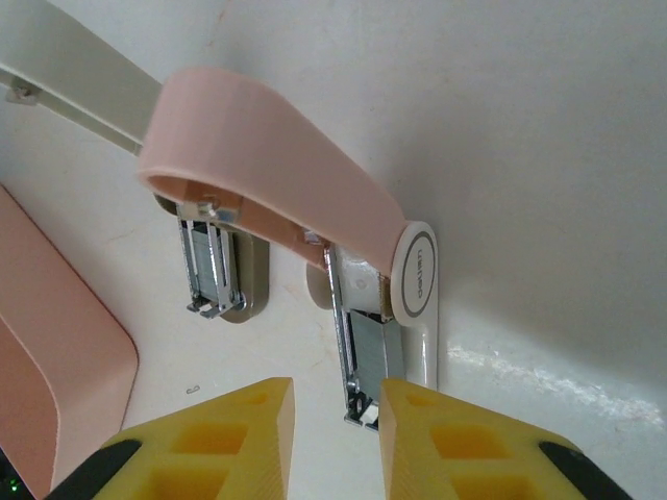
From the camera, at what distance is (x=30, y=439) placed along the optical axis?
1.001 ft

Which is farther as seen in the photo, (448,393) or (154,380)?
(154,380)

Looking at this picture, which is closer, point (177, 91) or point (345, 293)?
point (177, 91)

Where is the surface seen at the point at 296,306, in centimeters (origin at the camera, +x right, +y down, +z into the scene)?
(-1.2, 2.0, 14.4)

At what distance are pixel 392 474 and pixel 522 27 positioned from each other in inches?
3.75

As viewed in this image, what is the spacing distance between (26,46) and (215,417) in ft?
0.25

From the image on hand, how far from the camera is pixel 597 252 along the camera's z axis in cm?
8.9

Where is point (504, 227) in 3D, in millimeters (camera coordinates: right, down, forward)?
(42, -5, 99)

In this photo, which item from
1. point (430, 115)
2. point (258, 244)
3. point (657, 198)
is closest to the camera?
point (657, 198)

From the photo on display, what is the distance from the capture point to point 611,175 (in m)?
0.08

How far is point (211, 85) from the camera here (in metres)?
0.06

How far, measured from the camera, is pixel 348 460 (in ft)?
0.49

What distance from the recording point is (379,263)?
0.09 metres

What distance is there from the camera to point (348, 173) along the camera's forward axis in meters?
0.07

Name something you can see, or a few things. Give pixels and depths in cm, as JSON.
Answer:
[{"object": "pink stapler", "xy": [273, 156], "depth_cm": 5.9}]

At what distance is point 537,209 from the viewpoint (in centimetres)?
9.4

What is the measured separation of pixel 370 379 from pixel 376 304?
0.95 inches

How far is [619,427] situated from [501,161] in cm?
6.9
